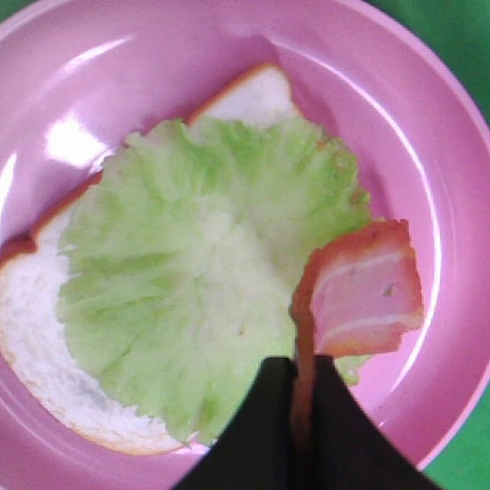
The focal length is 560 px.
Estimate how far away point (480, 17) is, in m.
0.209
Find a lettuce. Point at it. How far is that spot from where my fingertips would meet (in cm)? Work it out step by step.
Where the fingertips would meet: at (292, 396), depth ≈ 12.1 cm
Lettuce: at (198, 262), depth ≈ 18.6 cm
Forward = object depth − fingertip depth = 18.6 − 12.1 = 6.5 cm
Right of the fingertips ≈ -3.1 cm
Down from the fingertips ≈ -2.7 cm
Straight-line distance = √(forward² + right² + down²) = √(6.5² + (-3.1)² + (-2.7)²) = 7.7 cm
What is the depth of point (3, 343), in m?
0.188
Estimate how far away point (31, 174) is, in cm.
18.9
